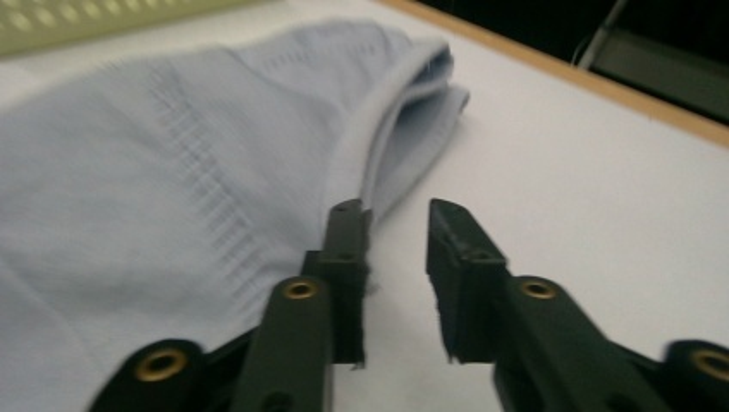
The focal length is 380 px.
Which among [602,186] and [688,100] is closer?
[602,186]

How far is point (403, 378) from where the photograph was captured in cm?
14.8

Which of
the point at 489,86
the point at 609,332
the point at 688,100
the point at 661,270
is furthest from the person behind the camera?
the point at 688,100

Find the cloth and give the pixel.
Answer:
[370, 172]

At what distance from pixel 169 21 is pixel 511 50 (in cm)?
35.5

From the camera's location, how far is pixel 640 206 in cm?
23.9

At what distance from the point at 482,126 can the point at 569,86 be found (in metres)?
0.132

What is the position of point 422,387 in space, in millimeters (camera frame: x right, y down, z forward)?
(23, 72, 147)

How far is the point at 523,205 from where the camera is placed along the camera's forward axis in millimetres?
226

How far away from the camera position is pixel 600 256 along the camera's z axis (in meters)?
0.205

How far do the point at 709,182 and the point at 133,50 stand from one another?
0.442m

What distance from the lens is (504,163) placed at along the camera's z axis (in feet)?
0.826

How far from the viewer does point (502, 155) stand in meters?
0.258

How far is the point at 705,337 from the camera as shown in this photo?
7.01 inches

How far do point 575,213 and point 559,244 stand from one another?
32mm

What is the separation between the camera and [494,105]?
0.991 feet

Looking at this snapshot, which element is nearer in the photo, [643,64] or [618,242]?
[618,242]

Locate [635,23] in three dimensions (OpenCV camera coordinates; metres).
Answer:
(0.986, -0.665, 1.347)
